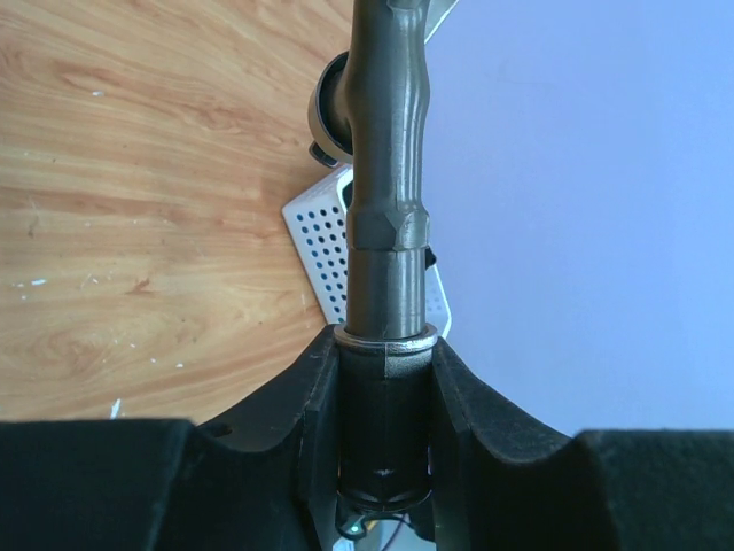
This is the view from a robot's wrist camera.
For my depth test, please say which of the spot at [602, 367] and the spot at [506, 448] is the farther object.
the spot at [602, 367]
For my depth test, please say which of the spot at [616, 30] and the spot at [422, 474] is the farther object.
the spot at [616, 30]
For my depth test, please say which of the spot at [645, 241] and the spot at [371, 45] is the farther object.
the spot at [645, 241]
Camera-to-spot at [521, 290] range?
32.3 inches
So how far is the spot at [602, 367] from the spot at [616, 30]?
20.6 inches
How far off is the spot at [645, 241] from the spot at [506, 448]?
30.9 inches
